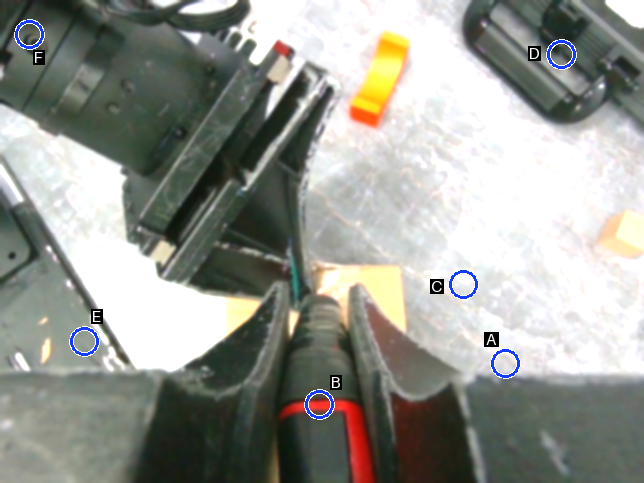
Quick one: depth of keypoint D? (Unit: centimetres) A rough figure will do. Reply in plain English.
About 38 cm from the camera.
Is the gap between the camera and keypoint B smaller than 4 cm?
No
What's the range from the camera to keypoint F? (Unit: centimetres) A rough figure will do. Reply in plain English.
Around 13 cm.
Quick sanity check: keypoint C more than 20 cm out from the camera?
Yes
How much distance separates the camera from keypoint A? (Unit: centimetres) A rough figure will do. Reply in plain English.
Approximately 34 cm.
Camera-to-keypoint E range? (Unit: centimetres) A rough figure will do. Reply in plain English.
Roughly 35 cm from the viewpoint.
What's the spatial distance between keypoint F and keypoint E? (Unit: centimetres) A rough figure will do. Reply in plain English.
Just about 28 cm.
